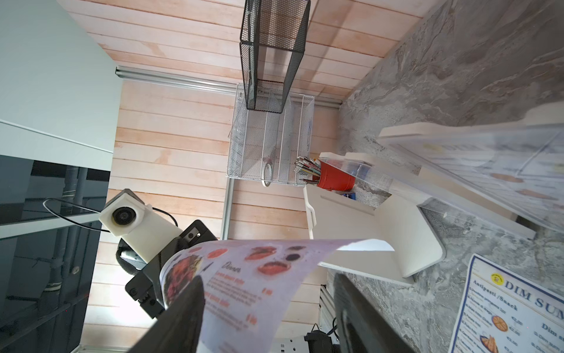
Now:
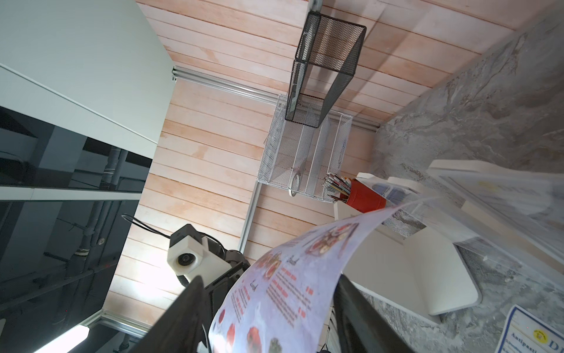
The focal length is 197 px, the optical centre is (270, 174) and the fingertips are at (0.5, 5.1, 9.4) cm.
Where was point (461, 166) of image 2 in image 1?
[407, 130]
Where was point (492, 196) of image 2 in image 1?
[439, 157]
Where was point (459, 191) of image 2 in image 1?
[410, 157]
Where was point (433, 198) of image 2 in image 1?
[387, 168]
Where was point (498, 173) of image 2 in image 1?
[440, 133]
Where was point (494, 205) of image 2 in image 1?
[443, 165]
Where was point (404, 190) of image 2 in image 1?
[359, 164]
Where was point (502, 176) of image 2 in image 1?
[444, 136]
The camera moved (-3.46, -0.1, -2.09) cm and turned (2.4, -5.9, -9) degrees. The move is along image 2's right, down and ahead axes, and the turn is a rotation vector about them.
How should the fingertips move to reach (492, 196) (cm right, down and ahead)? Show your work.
In image 1: (439, 157)
Lens distortion: small
With the camera's turn undone = (439, 157) rotated by (-2.4, 5.9, 9) degrees = (478, 195)
Parallax in x = 478 − 492 = -14 px
Pixels from centre = 478 − 270 = 208 px
Depth = (focal length × move right − pixels from centre × move ahead) ÷ parallax = (197 × (-3.46) − 208 × (-2.09)) ÷ (-14) = (-681.62 − (-434.72)) ÷ (-14) = -246.9 ÷ (-14) = 17.6 cm
Right of the camera = (x − centre x) × depth ÷ focal length = (492 − 270) × 17.6 ÷ 197 = 19.8 cm
Down from the camera = (y − centre y) × depth ÷ focal length = (196 − 174) × 17.6 ÷ 197 = 2.0 cm
Offset = (right, down, depth) − fingertips = (19.8, 2.0, 17.6) − (0.5, 5.1, 9.4) = (19.3, -3.1, 8.2) cm
Between the fingers? no
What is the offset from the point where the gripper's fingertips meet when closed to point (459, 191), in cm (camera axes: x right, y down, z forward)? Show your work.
In image 1: (410, 157)
Lens distortion: small
With the camera's turn undone = (410, 157) rotated by (-2.4, 5.9, 9) degrees = (443, 190)
Parallax in x = 443 − 459 = -16 px
Pixels from centre = 443 − 270 = 173 px
Depth = (focal length × move right − pixels from centre × move ahead) ÷ parallax = (197 × (-3.46) − 173 × (-2.09)) ÷ (-16) = (-681.62 − (-361.57)) ÷ (-16) = -320.05 ÷ (-16) = 20.0 cm
Right of the camera = (x − centre x) × depth ÷ focal length = (459 − 270) × 20.0 ÷ 197 = 19.2 cm
Down from the camera = (y − centre y) × depth ÷ focal length = (191 − 174) × 20.0 ÷ 197 = 1.7 cm
Offset = (right, down, depth) − fingertips = (19.2, 1.7, 20.0) − (0.5, 5.1, 9.4) = (18.7, -3.4, 10.6) cm
Between the fingers? no
